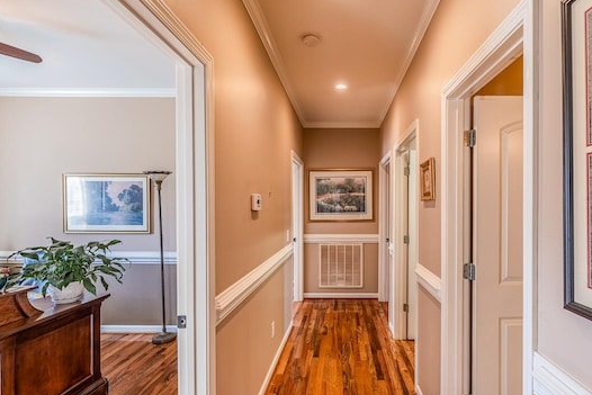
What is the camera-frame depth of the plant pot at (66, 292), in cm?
219.1
